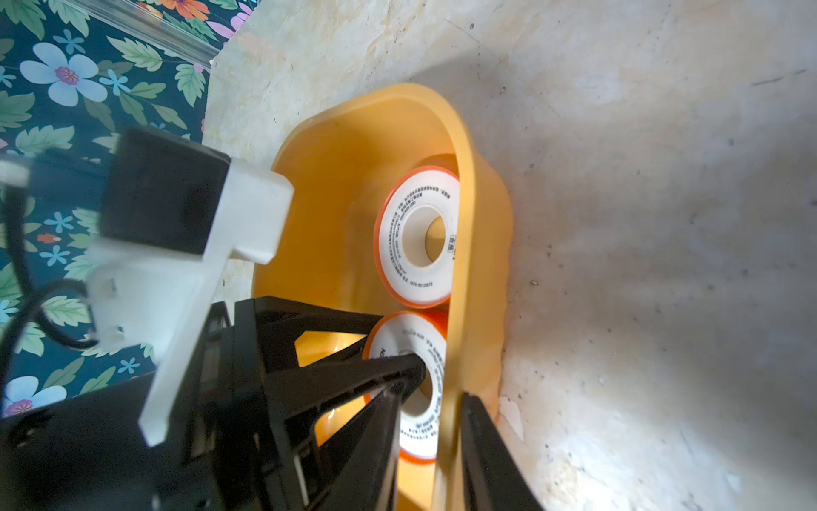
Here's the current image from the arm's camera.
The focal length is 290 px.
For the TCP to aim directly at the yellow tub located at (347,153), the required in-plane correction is 4.6cm left and 5.8cm up.
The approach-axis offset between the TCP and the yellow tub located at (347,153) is 12.1cm.
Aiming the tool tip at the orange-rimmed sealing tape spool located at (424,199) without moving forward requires 0.1cm right and 4.3cm up.
